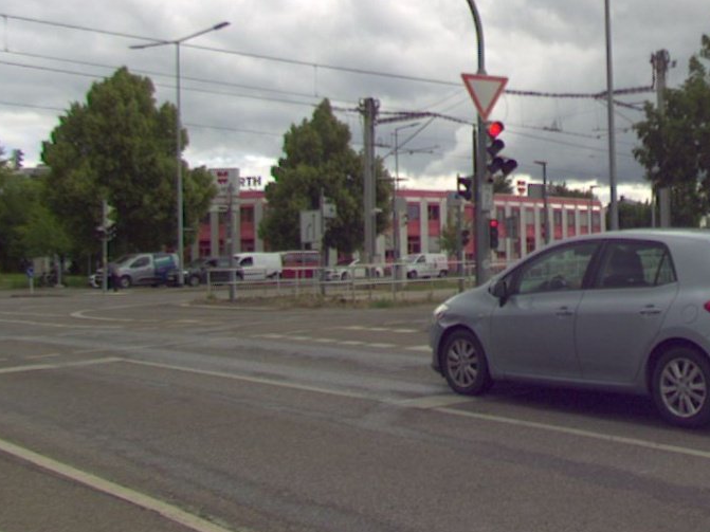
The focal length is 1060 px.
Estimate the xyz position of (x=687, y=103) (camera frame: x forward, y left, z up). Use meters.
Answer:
(25.49, -8.34, 4.00)

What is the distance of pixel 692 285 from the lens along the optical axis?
7.76 metres

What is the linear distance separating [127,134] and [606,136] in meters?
47.8

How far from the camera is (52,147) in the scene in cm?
6641

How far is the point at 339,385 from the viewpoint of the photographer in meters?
10.6

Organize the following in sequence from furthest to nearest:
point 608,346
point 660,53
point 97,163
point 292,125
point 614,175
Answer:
point 292,125
point 97,163
point 660,53
point 614,175
point 608,346

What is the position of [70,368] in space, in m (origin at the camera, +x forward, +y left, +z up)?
(13.45, 3.28, -1.17)

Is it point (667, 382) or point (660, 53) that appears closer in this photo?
point (667, 382)

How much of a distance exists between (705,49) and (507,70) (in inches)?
415

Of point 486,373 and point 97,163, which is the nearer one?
point 486,373

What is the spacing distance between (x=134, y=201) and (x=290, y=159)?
545 inches

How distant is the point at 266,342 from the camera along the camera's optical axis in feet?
52.8

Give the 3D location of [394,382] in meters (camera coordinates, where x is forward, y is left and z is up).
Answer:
(10.63, -0.42, -1.12)

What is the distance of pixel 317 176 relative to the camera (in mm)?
73986

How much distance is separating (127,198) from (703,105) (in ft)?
154

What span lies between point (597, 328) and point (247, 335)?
32.1ft

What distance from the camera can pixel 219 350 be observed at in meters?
14.9

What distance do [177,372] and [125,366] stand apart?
1.23m

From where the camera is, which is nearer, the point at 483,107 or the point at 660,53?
the point at 483,107

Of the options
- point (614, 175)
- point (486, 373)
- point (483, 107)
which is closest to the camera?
point (486, 373)

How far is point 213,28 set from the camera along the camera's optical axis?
48.6 metres

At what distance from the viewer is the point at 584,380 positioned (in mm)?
8706

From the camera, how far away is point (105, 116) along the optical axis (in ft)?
217
